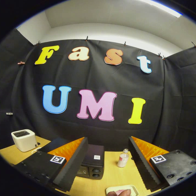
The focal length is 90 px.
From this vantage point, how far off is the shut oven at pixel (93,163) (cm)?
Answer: The camera is 29 centimeters from the shut oven at pixel (93,163).
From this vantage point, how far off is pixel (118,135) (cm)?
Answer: The camera is 81 centimeters from pixel (118,135).
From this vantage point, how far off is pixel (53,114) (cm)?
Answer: The camera is 82 centimeters from pixel (53,114).
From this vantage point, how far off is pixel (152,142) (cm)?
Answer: The camera is 82 centimeters from pixel (152,142).
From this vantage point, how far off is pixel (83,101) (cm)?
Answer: The camera is 84 centimeters from pixel (83,101).
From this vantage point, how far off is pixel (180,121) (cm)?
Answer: The camera is 59 centimeters from pixel (180,121).
